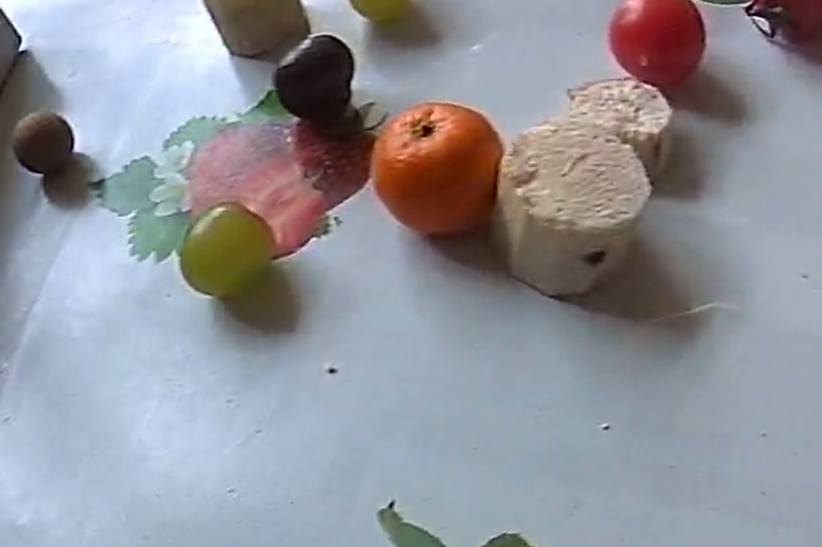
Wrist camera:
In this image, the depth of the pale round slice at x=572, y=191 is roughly 17.9 cm.
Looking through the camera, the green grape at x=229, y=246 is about 21.4 cm away.
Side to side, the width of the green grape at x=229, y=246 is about 2.3 cm.
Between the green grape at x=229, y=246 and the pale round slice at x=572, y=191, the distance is 8.8 cm.
